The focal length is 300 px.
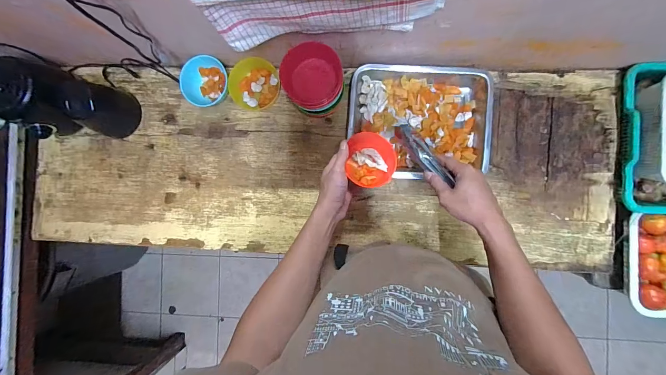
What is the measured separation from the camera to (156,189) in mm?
749

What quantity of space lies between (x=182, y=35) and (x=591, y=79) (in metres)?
0.925

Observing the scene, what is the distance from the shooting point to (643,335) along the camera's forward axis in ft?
4.354

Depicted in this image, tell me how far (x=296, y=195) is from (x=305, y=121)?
0.585 feet

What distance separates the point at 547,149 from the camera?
2.203ft

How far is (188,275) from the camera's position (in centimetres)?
153.0

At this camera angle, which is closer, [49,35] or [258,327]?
[258,327]

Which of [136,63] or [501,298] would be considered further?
[136,63]

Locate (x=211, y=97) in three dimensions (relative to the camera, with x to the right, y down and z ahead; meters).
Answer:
(-0.296, -0.220, 0.739)

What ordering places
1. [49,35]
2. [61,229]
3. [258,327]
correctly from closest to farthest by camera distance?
[258,327] → [49,35] → [61,229]

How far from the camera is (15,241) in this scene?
2.494ft

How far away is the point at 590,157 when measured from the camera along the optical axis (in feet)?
2.182

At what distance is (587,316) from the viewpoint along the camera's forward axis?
1401 mm

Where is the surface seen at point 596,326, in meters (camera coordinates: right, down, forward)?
(1.191, 0.631, 1.373)

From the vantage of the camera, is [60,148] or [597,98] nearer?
[597,98]

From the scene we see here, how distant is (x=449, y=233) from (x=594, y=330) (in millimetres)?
1291

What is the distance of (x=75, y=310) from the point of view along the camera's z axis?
51.87 inches

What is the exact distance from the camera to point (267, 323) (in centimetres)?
41.5

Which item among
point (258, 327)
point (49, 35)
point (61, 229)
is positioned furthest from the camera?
point (61, 229)

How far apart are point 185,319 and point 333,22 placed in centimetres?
159.6

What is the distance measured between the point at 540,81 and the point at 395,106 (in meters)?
0.321

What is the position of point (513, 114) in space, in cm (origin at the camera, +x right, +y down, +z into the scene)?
(40.5, -16.5, 68.0)

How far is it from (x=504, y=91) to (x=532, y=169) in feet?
0.607
